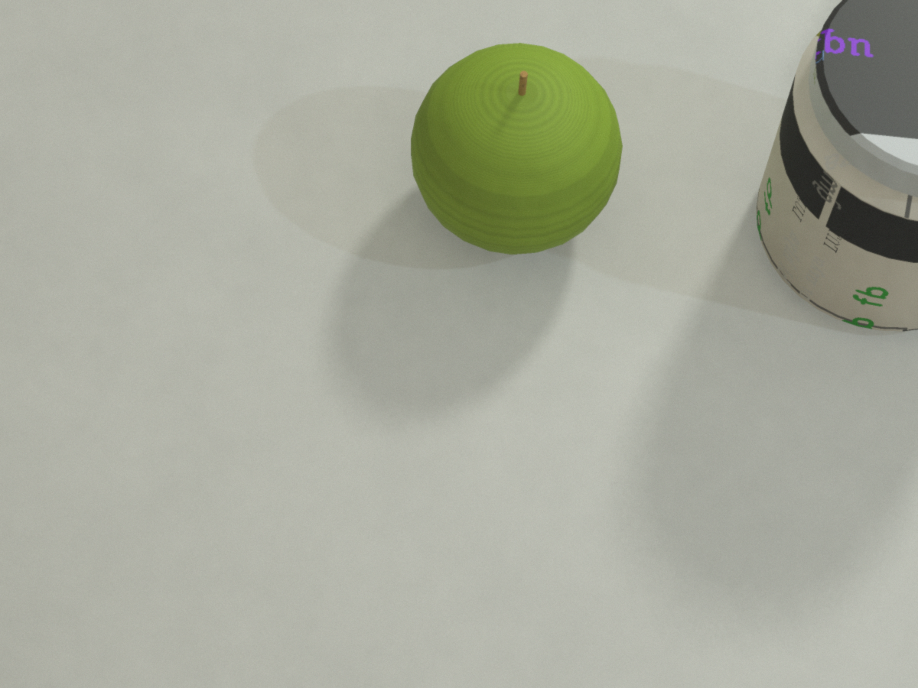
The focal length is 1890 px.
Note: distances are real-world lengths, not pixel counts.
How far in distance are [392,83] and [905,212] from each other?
0.670 ft

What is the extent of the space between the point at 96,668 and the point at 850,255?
0.274 m

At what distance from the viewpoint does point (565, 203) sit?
61.8 centimetres

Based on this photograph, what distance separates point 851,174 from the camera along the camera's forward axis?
0.587m

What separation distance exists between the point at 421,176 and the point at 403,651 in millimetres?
157

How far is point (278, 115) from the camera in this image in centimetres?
68.7

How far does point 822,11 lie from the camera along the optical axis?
28.23 inches

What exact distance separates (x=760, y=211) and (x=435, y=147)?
0.120m

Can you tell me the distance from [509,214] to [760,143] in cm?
12.1

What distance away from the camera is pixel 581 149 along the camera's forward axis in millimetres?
615

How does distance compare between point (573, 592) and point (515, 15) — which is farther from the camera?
point (515, 15)

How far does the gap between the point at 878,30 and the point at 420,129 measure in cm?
15.1

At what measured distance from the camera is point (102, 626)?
59.5cm

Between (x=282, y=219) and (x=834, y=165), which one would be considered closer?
(x=834, y=165)

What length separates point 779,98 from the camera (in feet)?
2.289

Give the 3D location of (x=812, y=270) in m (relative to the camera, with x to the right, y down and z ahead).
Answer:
(0.118, -0.024, 0.635)

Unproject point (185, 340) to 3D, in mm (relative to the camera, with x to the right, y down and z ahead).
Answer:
(-93, -1, 643)

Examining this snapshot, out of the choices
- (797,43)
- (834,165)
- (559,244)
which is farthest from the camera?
(797,43)

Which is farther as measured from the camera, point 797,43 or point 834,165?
point 797,43

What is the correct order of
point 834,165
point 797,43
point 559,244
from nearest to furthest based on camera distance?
point 834,165
point 559,244
point 797,43

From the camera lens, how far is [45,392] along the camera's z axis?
0.632 metres

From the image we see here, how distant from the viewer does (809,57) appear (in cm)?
60.9

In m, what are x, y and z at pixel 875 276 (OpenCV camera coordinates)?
(0.136, -0.022, 0.617)
